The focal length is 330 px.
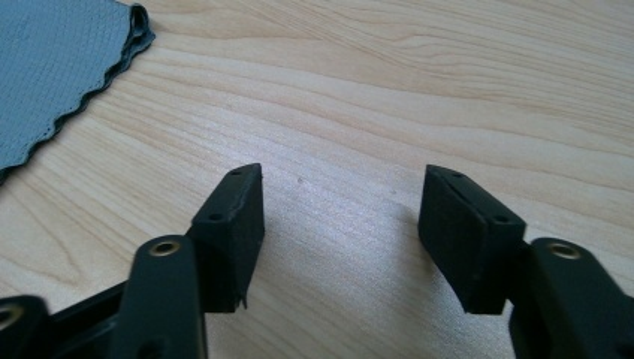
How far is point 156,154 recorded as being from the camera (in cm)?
12.2

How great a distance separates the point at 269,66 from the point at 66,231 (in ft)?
0.33

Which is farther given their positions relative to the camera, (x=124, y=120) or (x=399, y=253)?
(x=124, y=120)

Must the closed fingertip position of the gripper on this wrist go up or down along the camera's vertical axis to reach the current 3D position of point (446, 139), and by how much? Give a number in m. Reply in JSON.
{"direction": "up", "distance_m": 0.022}

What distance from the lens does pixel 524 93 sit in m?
0.14

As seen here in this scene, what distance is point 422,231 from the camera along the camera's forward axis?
0.10 m

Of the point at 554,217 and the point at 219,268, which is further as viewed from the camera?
the point at 554,217

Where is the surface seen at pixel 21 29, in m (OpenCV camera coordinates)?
(-0.144, -0.073, 0.158)

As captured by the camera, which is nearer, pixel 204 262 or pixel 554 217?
pixel 204 262

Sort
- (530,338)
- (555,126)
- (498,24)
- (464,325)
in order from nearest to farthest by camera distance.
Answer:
1. (530,338)
2. (464,325)
3. (555,126)
4. (498,24)

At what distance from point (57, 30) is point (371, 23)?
6.05 inches

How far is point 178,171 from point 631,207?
159 mm

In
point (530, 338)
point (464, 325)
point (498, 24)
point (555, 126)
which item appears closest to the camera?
point (530, 338)

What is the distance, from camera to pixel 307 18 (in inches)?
6.40

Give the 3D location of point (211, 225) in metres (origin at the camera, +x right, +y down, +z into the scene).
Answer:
(-0.021, 0.009, 0.065)

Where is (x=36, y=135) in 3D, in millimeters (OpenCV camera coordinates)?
(-109, -17, 126)

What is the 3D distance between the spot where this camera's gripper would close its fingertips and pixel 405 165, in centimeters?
2.8

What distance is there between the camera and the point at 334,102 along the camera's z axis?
0.442 feet

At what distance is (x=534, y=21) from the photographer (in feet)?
0.53

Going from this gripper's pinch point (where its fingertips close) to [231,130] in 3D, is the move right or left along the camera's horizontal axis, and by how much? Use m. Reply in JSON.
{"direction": "left", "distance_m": 0.042}

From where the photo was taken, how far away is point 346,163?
0.12 meters

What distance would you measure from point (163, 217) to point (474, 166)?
0.366ft

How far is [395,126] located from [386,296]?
65mm

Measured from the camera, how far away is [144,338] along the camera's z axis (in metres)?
0.05

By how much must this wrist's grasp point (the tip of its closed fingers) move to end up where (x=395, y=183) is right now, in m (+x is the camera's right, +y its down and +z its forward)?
(0.019, -0.005, 0.003)

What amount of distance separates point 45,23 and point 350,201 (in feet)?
0.58

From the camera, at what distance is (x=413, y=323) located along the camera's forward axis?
93 mm
